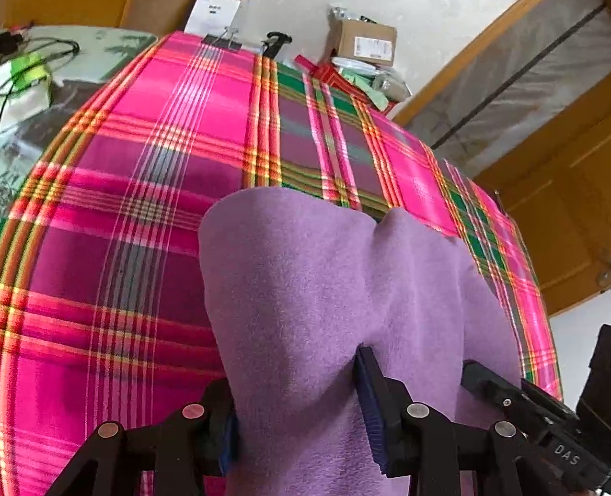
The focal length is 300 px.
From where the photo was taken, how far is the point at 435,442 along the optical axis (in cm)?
5.9

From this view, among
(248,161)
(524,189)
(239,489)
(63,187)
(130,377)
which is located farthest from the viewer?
(524,189)

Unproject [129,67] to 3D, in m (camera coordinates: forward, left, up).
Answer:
(0.202, 0.163, 0.174)

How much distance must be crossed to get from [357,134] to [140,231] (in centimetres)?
26.3

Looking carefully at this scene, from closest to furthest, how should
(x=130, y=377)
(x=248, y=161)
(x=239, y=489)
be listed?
(x=239, y=489)
(x=130, y=377)
(x=248, y=161)

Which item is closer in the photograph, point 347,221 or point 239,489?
point 239,489

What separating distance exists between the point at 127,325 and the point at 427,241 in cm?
18.7

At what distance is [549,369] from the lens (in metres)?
0.348

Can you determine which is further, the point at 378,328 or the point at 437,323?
the point at 437,323

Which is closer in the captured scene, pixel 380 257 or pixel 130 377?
pixel 130 377

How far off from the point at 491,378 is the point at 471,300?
0.193 feet

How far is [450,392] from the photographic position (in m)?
0.142

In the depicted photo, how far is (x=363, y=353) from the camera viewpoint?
0.107 metres

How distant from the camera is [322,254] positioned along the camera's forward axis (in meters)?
0.122

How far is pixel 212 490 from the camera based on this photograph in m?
0.095

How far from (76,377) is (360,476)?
125 millimetres

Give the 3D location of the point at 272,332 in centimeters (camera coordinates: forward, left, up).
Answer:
(9.6, 1.1, -2.8)

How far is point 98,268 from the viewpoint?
0.121 m

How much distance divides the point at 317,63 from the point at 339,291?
1.172 m

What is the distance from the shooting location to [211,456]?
2.32 inches

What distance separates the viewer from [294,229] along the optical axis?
0.393ft

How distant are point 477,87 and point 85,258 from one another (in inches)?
68.52

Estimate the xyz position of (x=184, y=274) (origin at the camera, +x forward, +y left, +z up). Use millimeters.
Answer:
(144, 63, -13)
